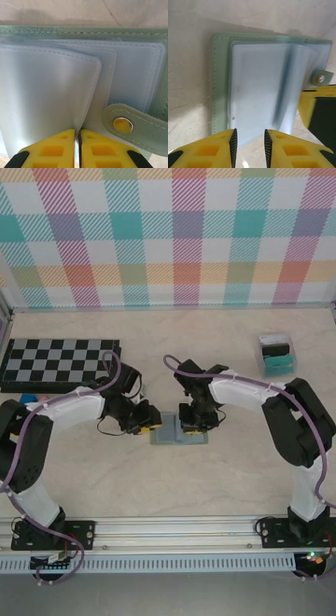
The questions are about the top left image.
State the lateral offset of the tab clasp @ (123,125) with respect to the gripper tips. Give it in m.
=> right 0.023
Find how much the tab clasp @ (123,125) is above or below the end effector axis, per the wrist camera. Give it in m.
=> up 0.024
